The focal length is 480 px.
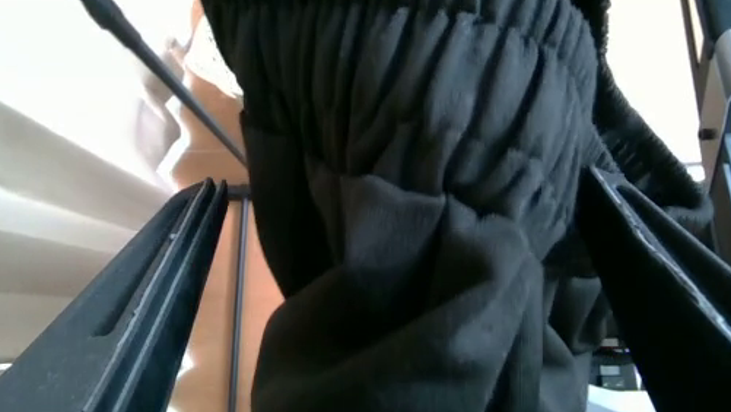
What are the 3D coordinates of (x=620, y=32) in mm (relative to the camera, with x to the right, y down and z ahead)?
(725, -491, 1353)

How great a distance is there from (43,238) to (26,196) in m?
0.092

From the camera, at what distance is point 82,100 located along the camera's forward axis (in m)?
1.040

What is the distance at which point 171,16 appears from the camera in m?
1.404

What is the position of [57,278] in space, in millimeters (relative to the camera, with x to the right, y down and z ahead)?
(-626, 147, 956)

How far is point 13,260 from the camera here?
831 mm

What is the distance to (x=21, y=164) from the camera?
86.6 centimetres

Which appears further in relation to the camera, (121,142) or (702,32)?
(121,142)

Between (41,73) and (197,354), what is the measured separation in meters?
0.755

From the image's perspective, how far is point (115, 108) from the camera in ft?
3.784

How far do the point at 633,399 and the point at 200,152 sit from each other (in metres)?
1.237

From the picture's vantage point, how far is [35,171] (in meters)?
0.903

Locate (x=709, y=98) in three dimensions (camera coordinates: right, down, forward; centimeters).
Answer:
(28.0, -8.7, 38.6)

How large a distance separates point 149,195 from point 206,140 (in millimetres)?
238

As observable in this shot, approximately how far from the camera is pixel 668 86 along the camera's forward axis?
1.300 meters

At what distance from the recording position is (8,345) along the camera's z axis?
0.759 metres

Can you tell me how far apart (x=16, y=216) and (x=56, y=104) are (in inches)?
9.94

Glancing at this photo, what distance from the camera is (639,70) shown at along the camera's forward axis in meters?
1.322

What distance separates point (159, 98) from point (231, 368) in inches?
29.93
